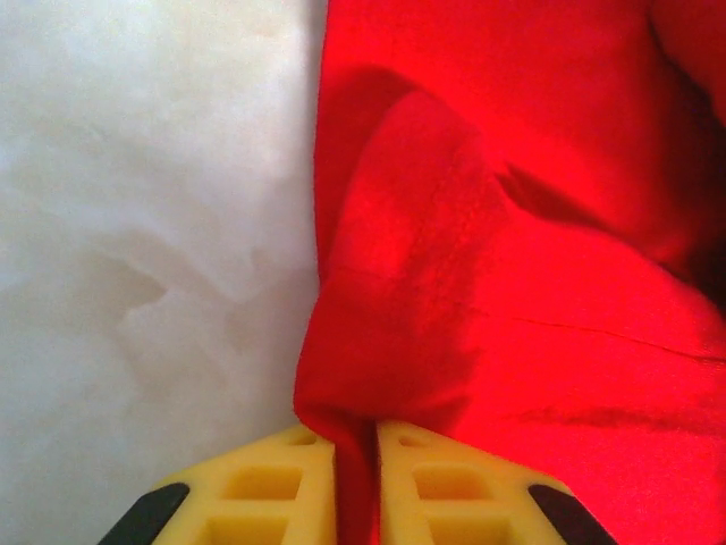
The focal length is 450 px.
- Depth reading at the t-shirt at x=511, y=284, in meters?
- 0.099 m
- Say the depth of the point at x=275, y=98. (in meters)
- 0.084 m
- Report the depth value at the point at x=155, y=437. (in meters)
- 0.079 m
